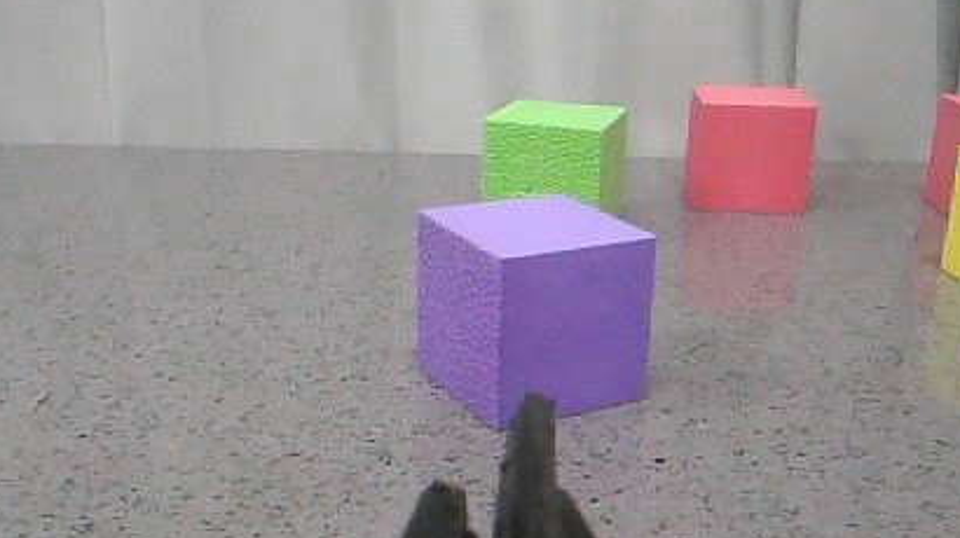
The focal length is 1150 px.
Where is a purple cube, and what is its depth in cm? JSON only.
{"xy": [535, 286], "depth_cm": 36.1}
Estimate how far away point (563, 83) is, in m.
0.752
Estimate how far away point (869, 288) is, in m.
0.520
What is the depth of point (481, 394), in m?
0.379
